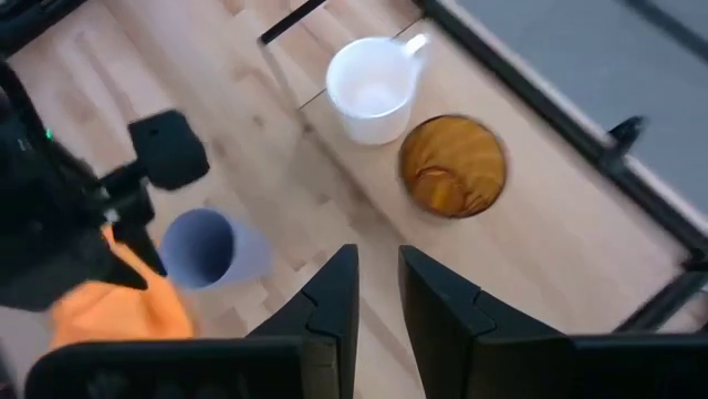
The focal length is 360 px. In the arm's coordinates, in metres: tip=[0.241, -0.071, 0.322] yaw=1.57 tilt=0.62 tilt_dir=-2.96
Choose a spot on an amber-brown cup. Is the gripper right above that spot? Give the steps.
Amber-brown cup: pixel (450, 155)
Going straight down, the gripper lands at: (398, 283)
Gap right in the image ≈ 0.059 m
Gap up in the image ≈ 0.127 m
Image right, in the arm's axes = (cos(yaw), sin(yaw)) = (cos(1.57), sin(1.57)) = (0.001, 1.000)
Image up, in the arm's axes = (-sin(yaw), cos(yaw)) = (-1.000, 0.001)
Move = gap right × image right + gap up × image up = 0.059 × (0.001, 1.000) + 0.127 × (-1.000, 0.001) = (-0.127, 0.059) m
New position = tip + move = (0.241, -0.071) + (-0.127, 0.059) = (0.114, -0.012) m
Distance to move = √((-0.127)² + 0.059²) = 0.140 m
Lined up (within 0.02 m)? 0.140 ≥ 0.02, so no
